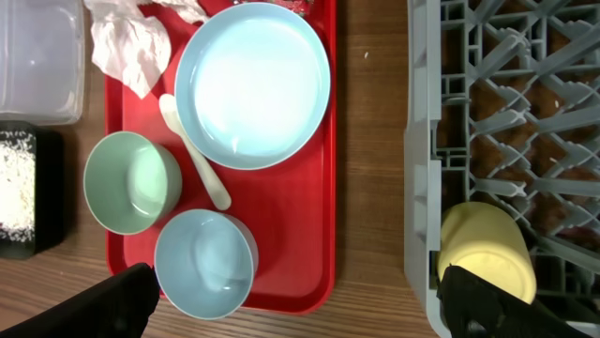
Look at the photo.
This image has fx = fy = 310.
From the fingertips, how far forward (along the gripper axis) is the yellow cup?
0.093 m.
Please give the horizontal and the vertical move that line up the jaws with the white tissue near (129, 37).
0.208 m to the left, 0.064 m up.
Is the target, the yellow cup, left or right of where the fingers are?
Right.
How far back from the lens is the white tissue near (129, 37)?
0.370 m.
